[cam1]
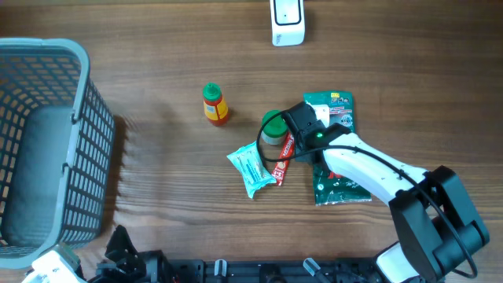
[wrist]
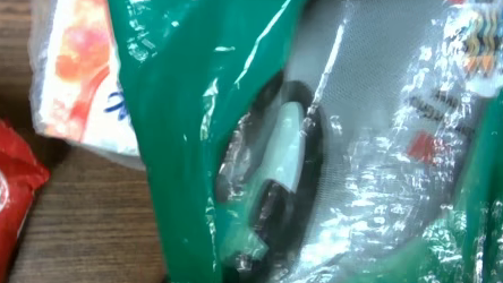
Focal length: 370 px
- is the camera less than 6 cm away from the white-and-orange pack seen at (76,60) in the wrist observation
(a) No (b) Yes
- a
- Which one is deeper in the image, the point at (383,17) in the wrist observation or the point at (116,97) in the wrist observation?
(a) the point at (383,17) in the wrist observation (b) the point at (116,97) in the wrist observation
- a
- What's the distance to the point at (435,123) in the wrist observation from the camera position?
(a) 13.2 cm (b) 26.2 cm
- a
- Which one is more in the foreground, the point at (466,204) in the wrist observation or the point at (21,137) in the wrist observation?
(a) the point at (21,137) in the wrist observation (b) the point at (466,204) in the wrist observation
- a
